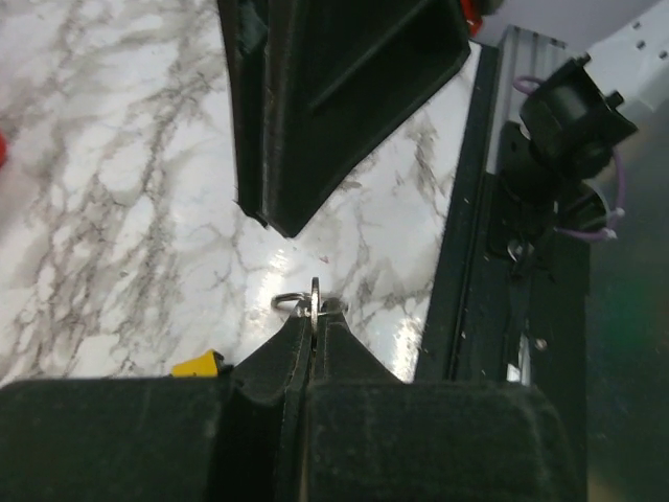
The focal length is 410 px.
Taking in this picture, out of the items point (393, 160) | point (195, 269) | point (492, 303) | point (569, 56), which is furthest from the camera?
point (569, 56)

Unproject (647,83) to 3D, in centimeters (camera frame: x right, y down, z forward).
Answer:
(23.7, -13.2, 30.9)

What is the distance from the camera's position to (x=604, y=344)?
1.304ft

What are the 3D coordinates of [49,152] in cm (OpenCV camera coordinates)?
(-29.2, -10.5, 41.1)

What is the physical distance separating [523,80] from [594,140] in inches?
9.03

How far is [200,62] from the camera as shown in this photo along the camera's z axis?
498 mm

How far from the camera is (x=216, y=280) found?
1.228ft

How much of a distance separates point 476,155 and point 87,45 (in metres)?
0.485

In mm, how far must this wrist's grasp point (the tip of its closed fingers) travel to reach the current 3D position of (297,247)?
256

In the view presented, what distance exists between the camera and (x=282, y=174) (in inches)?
4.39

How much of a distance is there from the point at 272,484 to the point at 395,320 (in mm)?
329

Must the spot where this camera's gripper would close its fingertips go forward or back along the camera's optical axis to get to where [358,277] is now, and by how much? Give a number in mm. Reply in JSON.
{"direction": "forward", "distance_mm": 247}

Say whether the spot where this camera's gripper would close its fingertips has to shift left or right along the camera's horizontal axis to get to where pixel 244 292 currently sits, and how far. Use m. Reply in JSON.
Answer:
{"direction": "left", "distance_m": 0.079}

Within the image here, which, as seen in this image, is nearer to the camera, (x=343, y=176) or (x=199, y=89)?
(x=343, y=176)

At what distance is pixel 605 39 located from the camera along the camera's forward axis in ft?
1.087

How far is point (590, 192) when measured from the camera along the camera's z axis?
0.490m

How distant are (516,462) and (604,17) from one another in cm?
73.1

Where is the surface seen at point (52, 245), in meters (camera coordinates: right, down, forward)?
(-0.258, -0.010, 0.367)

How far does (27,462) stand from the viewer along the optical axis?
0.030 metres

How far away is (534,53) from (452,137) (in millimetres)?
235

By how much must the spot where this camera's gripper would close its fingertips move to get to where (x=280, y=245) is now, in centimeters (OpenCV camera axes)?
(-4.9, -2.9, 25.1)

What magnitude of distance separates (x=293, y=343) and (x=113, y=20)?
0.586 meters

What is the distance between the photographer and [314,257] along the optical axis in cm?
39.9

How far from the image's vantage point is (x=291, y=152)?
11.1cm

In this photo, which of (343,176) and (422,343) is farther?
(422,343)

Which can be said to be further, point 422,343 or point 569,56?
point 569,56

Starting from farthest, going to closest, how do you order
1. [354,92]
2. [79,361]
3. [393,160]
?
[393,160] → [79,361] → [354,92]
